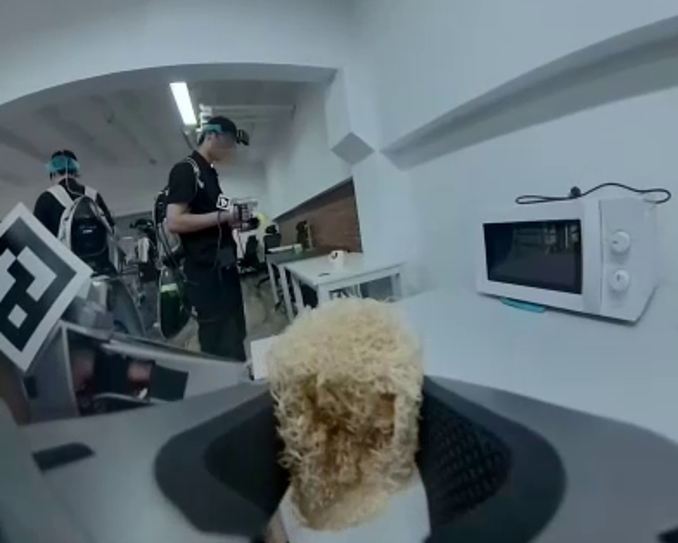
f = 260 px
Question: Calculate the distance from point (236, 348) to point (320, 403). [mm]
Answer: About 1500 millimeters.

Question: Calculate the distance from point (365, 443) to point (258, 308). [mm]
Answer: About 3560 millimeters.

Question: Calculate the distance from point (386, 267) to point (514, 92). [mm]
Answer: About 1065 millimeters.

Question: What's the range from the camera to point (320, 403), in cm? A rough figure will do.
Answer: About 9 centimeters.

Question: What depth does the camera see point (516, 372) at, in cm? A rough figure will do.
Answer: About 35 centimeters.

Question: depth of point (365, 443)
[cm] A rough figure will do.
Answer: About 9 centimeters.

